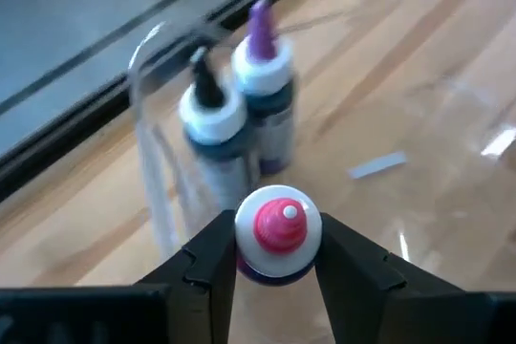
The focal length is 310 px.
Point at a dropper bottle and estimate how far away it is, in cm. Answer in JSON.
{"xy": [218, 129], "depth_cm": 13.7}
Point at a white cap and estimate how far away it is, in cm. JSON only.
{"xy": [263, 75], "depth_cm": 14.1}
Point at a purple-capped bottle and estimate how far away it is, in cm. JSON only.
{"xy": [263, 56], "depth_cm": 14.0}
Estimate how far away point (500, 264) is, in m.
0.187
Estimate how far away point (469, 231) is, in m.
0.197
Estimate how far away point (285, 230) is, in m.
0.084
